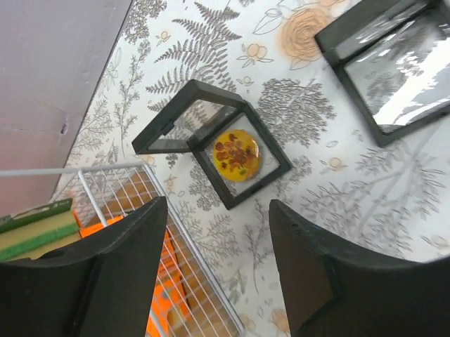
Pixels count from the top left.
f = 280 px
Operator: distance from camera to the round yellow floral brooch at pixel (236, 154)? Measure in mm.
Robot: The round yellow floral brooch at pixel (236, 154) sits about 229 millimeters away.
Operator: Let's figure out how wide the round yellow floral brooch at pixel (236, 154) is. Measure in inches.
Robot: 1.6 inches, roughly.
